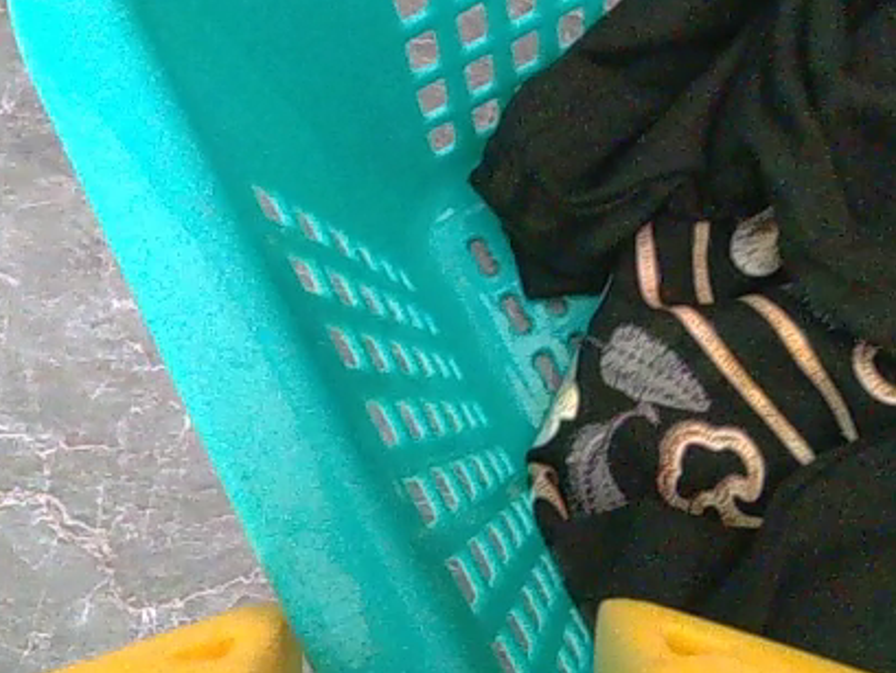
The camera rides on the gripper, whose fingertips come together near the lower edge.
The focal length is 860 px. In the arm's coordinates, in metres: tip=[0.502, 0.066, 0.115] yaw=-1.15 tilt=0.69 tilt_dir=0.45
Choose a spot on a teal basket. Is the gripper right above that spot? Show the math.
Teal basket: at (288, 3)
Going straight down, the gripper lands at: (448, 641)
Error right in the image ≈ -0.023 m
Error up in the image ≈ 0.086 m
Image right, in the arm's axes = (cos(yaw), sin(yaw)) = (cos(-1.15), sin(-1.15)) = (0.408, -0.913)
Image up, in the arm's axes = (-sin(yaw), cos(yaw)) = (0.913, 0.408)
Move = error right · image right + error up · image up = -0.023 · (0.408, -0.913) + 0.086 · (0.913, 0.408) = (0.069, 0.056) m
New position = tip + move = (0.502, 0.066) + (0.069, 0.056) = (0.571, 0.122) m
Length of the move = √(0.069² + 0.056²) = 0.089 m
Lined up (within 0.02 m)? 0.089 ≥ 0.02, so no
